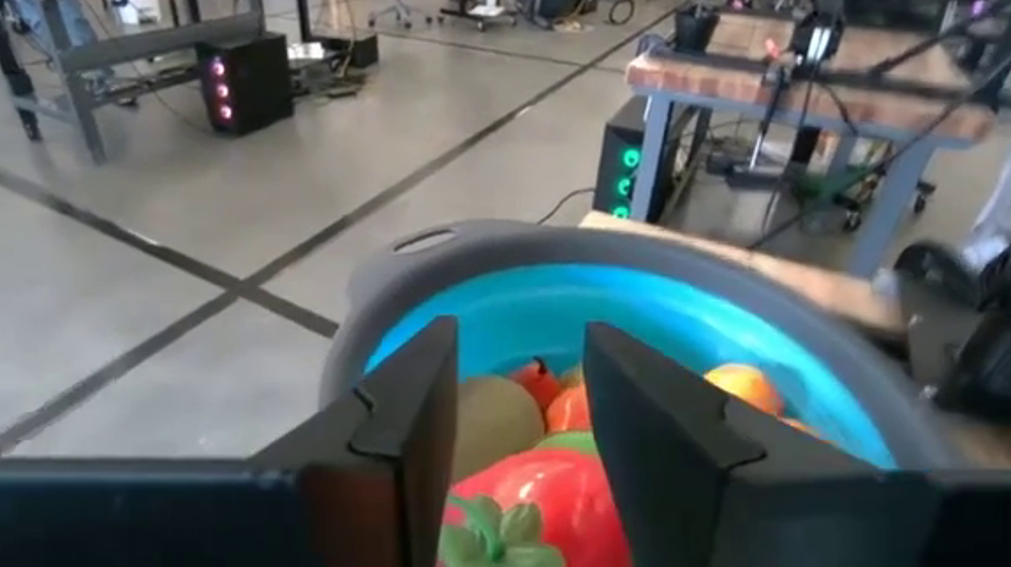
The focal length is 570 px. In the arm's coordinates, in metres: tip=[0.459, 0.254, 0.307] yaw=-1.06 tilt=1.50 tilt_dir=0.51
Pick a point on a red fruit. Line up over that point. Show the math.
Red fruit: pixel (550, 478)
Spot straight below the gripper: (510, 556)
Error right in the image ≈ 0.013 m
Error up in the image ≈ 0.029 m
Image right, in the arm's axes = (cos(yaw), sin(yaw)) = (cos(-1.06), sin(-1.06)) = (0.489, -0.872)
Image up, in the arm's axes = (-sin(yaw), cos(yaw)) = (0.872, 0.489)
Move = error right * image right + error up * image up = 0.013 * (0.489, -0.872) + 0.029 * (0.872, 0.489) = (0.032, 0.003) m
Target = tip + move = (0.459, 0.254) + (0.032, 0.003) = (0.491, 0.257) m
Length of the move = sqrt(0.032^2 + 0.003^2) = 0.032 m
Lined up already (within 0.02 m)? 0.032 >= 0.02, so no
